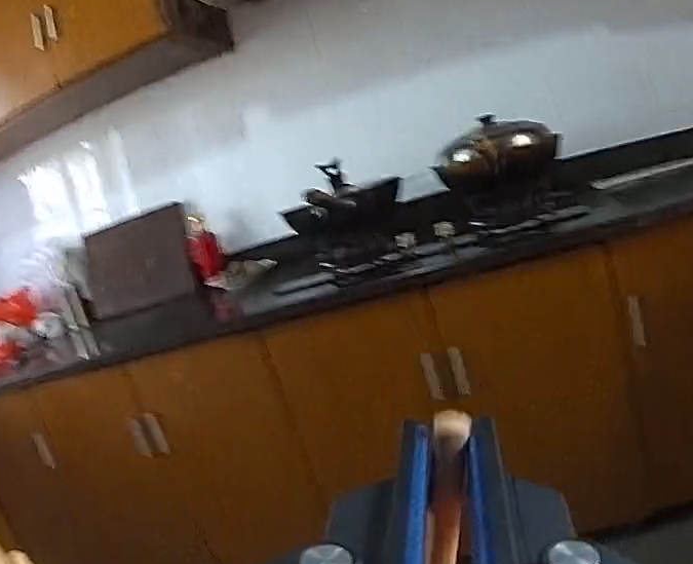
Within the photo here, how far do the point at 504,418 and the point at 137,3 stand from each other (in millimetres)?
1299

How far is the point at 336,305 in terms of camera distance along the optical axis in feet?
4.079

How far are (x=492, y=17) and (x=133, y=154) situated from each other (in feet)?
3.749

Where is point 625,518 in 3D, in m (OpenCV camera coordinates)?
(0.598, 0.525, 1.220)

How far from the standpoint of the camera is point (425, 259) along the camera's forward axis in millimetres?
1256

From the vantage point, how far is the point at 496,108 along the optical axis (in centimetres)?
160.0

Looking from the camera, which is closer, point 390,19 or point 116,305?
point 390,19

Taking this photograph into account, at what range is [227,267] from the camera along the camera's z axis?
1794 mm

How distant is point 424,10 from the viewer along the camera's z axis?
5.229ft

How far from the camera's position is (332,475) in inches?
52.58

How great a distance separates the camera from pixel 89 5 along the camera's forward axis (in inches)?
56.70

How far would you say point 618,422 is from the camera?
117.0 cm

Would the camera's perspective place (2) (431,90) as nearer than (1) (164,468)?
No

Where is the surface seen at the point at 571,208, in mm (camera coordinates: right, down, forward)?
(483, -162, 1299)

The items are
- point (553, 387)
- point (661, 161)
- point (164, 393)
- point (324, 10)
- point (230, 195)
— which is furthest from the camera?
point (230, 195)

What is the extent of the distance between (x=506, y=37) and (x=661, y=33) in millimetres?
428

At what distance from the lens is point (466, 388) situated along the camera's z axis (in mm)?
1223

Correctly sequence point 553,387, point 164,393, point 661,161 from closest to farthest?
point 553,387
point 164,393
point 661,161

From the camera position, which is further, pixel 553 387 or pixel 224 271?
pixel 224 271

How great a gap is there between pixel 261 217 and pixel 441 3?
785mm

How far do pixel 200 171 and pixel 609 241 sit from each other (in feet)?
3.967

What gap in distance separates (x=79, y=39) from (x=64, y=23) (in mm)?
79

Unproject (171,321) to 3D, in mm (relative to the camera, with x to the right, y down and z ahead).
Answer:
(-438, 96, 1539)
